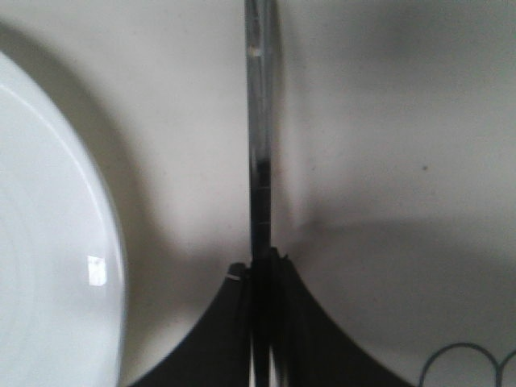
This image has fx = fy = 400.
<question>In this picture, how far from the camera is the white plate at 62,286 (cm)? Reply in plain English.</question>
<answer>13.5cm or so.</answer>
